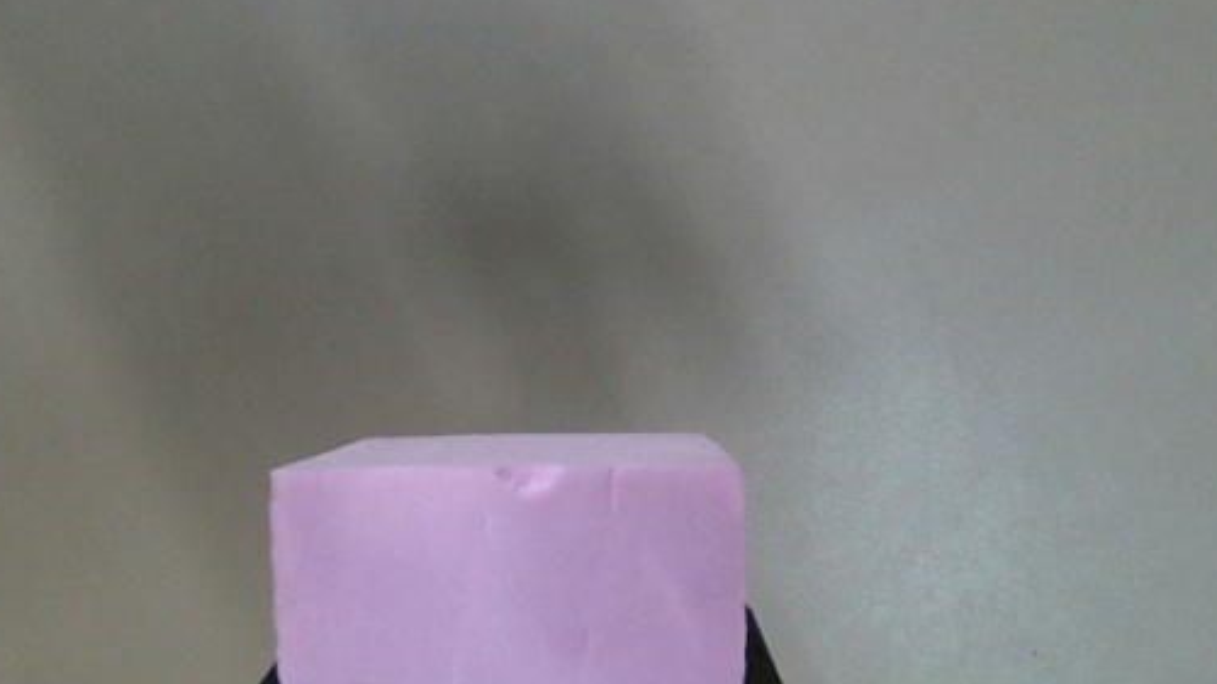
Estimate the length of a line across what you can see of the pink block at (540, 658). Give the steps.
Actual span ~ 6.2 cm
Endpoints: (278, 658), (743, 658)
Span in pixels = 743 - 278 = 465 px
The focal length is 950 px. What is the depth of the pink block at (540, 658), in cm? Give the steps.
Depth = focal length * actual span / span in pixels = 950 * 6.2 / 465 = 12.7 cm
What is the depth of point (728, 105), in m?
0.38
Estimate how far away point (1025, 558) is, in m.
0.36
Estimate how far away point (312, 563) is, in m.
0.12
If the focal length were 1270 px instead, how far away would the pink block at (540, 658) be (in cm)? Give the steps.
Depth = focal length * actual span / span in pixels = 1270 * 6.2 / 465 = 16.9 cm
